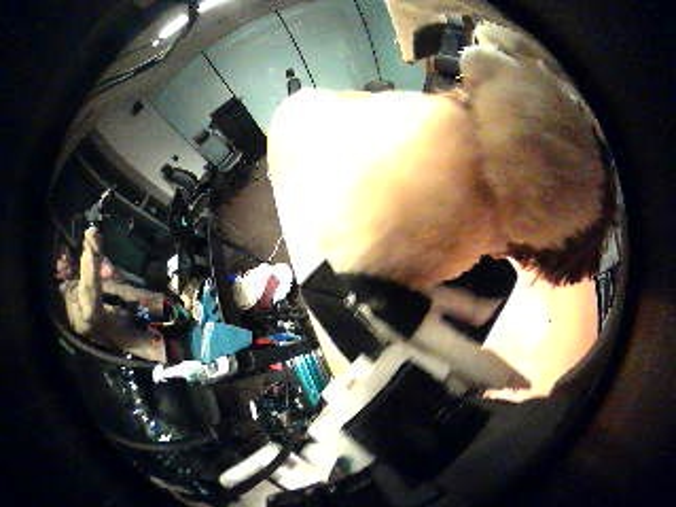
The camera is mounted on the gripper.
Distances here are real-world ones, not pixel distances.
* **dist the spot at pixel x=225, y=312 to the spot at pixel x=212, y=317:** 9 centimetres
* **measured depth of the spot at pixel x=238, y=189:** 261 centimetres
* **lens-to-spot at pixel x=212, y=317 distance:** 55 centimetres
* **range the spot at pixel x=259, y=247 to the spot at pixel x=299, y=321:** 119 centimetres
* **the spot at pixel x=259, y=247 distance from viewpoint:** 183 centimetres
* **range to the spot at pixel x=299, y=321:** 104 centimetres
* **front-most of the spot at pixel x=234, y=361, the spot at pixel x=221, y=291:** The spot at pixel x=234, y=361
